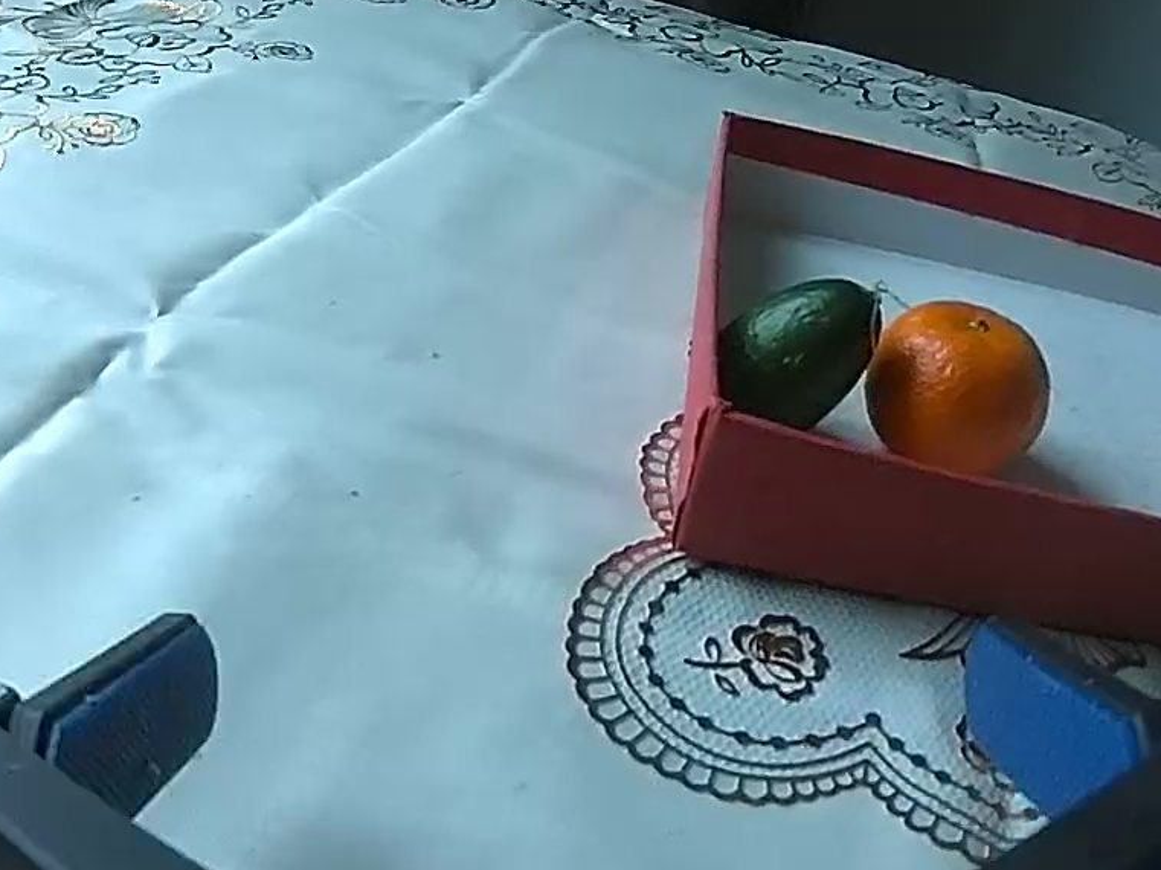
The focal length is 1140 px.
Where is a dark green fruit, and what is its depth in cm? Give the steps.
Location: (806, 341)
Edge pixels: (719, 354), (871, 354)
Apparent size = 871 - 719 = 152 px
Physical size: about 3.4 cm
Distance from the camera = focal length * physical size / apparent size = 1140 * 3.4 / 152 = 25.5 cm
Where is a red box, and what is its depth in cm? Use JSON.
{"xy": [1137, 527], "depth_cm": 20.1}
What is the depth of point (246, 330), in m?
0.263
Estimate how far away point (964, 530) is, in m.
0.208
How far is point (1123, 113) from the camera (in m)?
1.112
